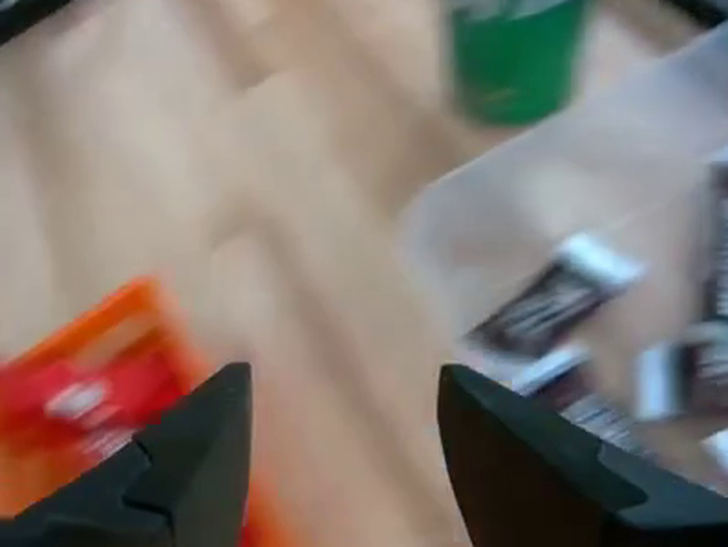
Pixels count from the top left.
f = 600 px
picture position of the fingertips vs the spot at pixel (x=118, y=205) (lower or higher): lower
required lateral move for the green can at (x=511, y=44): right
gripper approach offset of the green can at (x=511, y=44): 171 millimetres
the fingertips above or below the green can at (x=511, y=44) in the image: below
